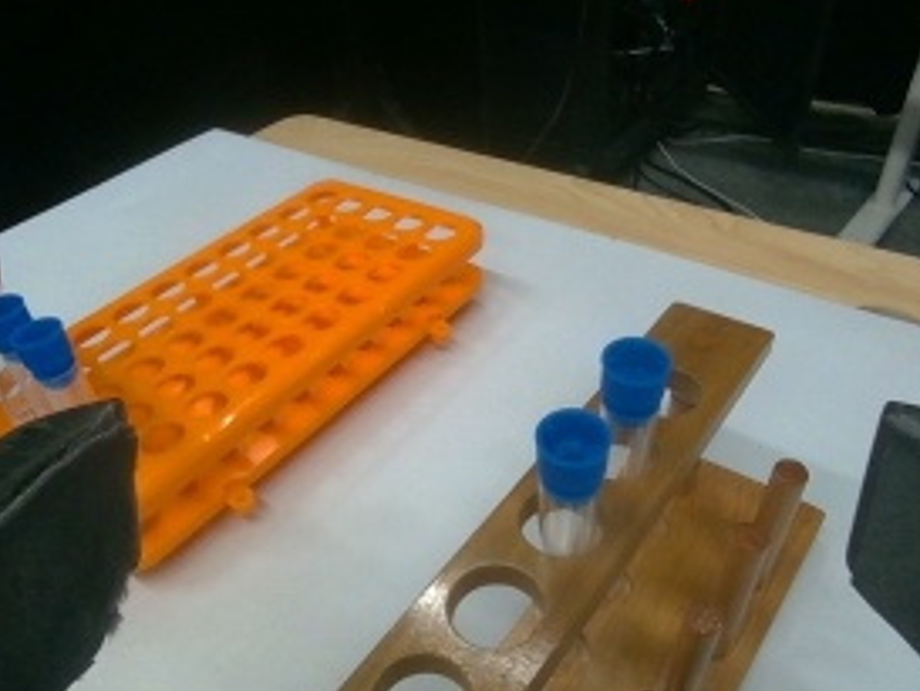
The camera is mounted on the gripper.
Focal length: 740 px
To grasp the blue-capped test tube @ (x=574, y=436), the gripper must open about 13 mm.
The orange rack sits 326 mm from the camera.
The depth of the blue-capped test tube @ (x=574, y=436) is 164 mm.
